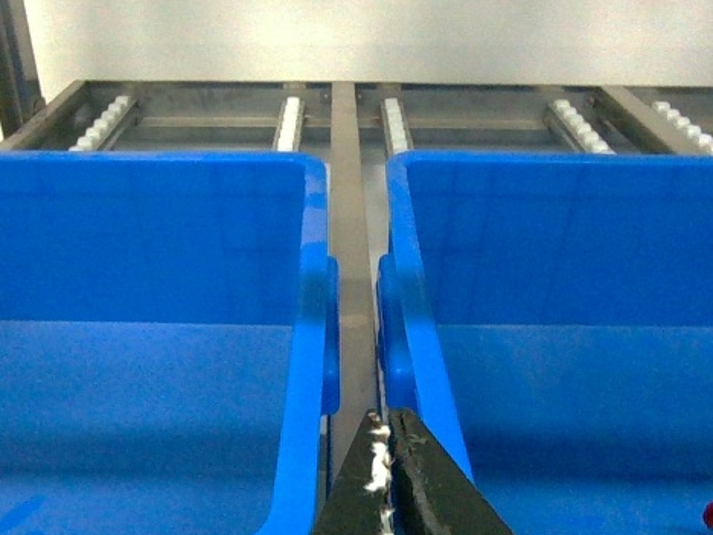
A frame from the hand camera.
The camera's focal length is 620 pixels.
Pixel <390, 325> — depth? Answer in meters. around 0.316 meters
Quick one: pixel <143, 142> or pixel <681, 331>, which is farther out from the camera? pixel <143, 142>
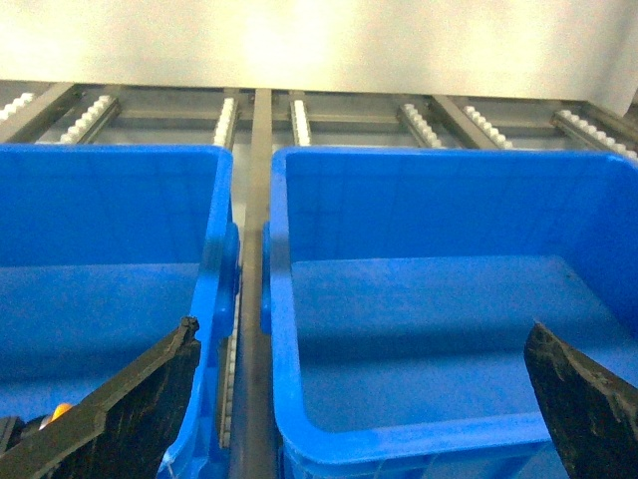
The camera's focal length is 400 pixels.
Pixel <460, 133> — depth? Answer in meters. around 0.899 meters
Quick one: pixel <121, 177> or pixel <60, 409>, which is farther out from the camera? pixel <121, 177>
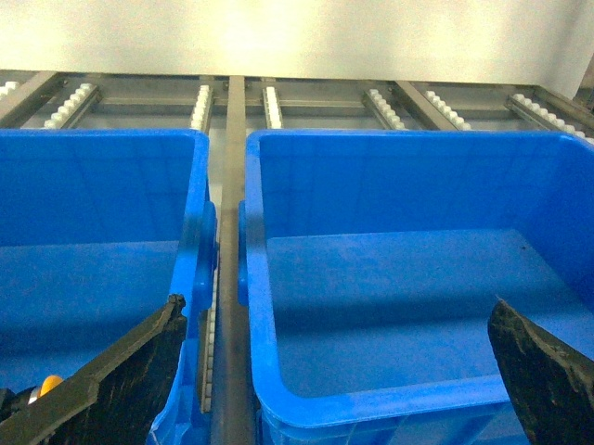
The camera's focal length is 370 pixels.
Pixel <357, 315> — depth? Answer in meters. around 0.443 meters
Quick one: pixel <32, 296> or pixel <84, 86>, which is farther out from the camera? pixel <84, 86>
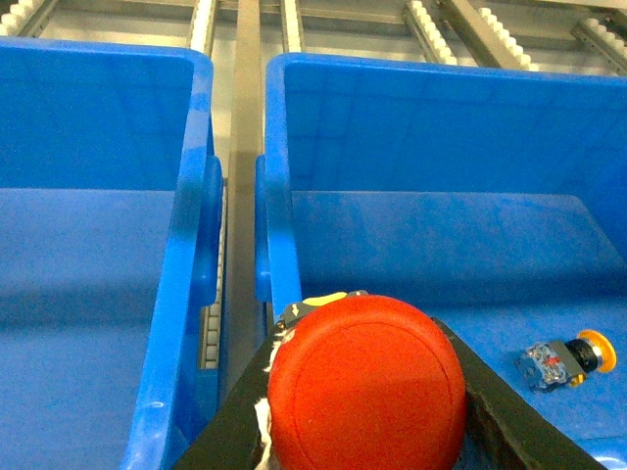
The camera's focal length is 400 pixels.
Pixel <93, 183> — depth? Answer in meters. around 0.403 meters
Quick one: pixel <525, 173> or pixel <419, 449>, which is farther out from the camera? pixel <525, 173>
